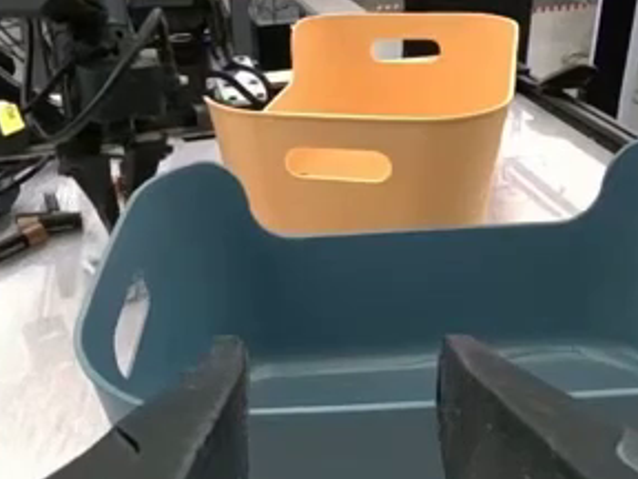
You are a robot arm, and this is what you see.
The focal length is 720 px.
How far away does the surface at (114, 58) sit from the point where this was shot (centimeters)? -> 44.2
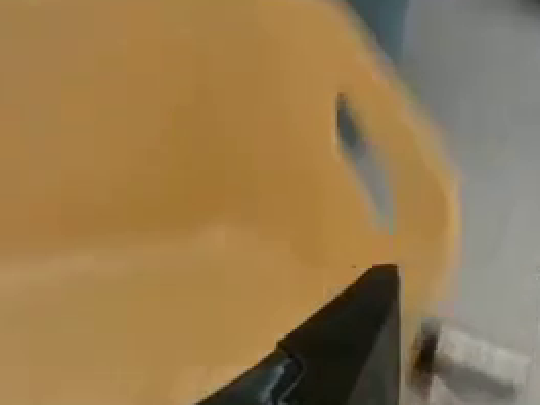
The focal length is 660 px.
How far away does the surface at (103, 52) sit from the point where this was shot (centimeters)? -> 26.0
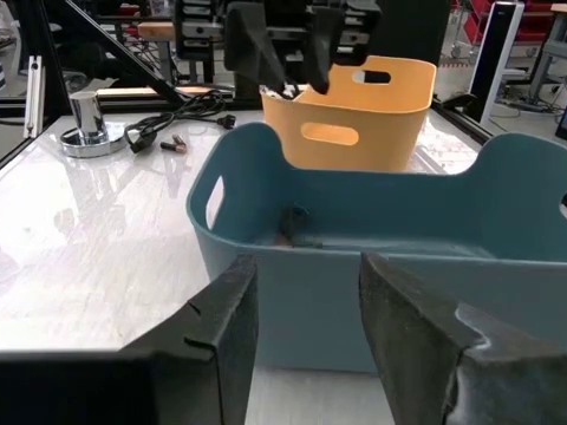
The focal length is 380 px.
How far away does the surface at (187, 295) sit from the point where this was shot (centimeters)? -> 32.3
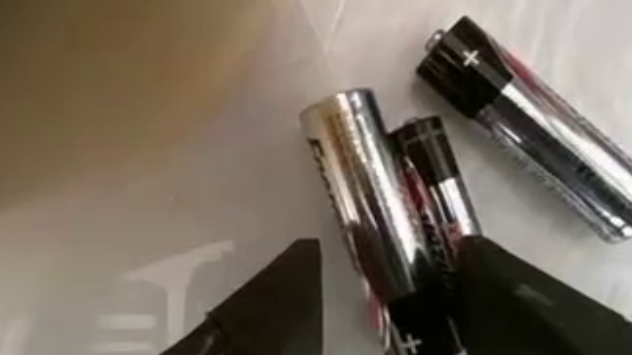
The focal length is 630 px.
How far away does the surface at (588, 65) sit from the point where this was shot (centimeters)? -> 13.1
